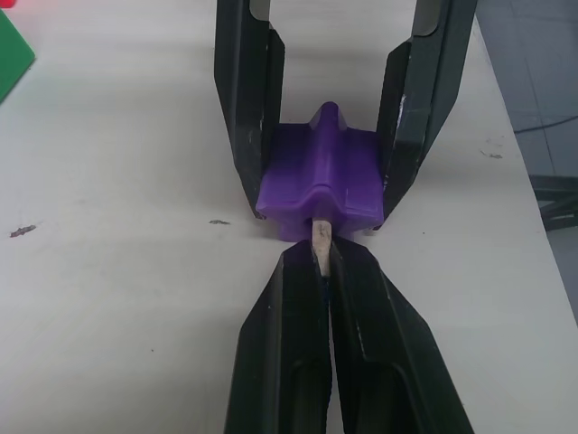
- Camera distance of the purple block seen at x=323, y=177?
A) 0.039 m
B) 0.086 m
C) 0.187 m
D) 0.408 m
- B
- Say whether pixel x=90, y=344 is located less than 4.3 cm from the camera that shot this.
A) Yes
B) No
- B
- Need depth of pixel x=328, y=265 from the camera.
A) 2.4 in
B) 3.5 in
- B
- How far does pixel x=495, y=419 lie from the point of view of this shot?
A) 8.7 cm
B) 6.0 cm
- A
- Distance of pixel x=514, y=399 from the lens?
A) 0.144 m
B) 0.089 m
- B
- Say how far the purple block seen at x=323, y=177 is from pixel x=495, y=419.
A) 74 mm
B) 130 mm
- A
